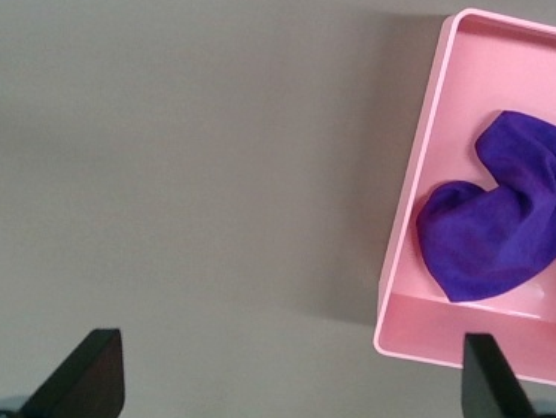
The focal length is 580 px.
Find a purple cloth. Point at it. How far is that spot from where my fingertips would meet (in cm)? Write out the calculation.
Where the fingertips would meet: at (299, 345), depth ≈ 16.4 cm
Purple cloth: at (485, 241), depth ≈ 56.0 cm
Forward = object depth - fingertip depth = 56.0 - 16.4 = 39.6 cm
Right of the fingertips ≈ 15.4 cm
Down from the fingertips ≈ 4.3 cm
Distance = sqrt(forward^2 + right^2 + down^2) = sqrt(39.6^2 + 15.4^2 + 4.3^2) = 42.7 cm
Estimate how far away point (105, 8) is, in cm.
55.7
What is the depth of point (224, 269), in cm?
62.6
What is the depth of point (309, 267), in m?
0.62
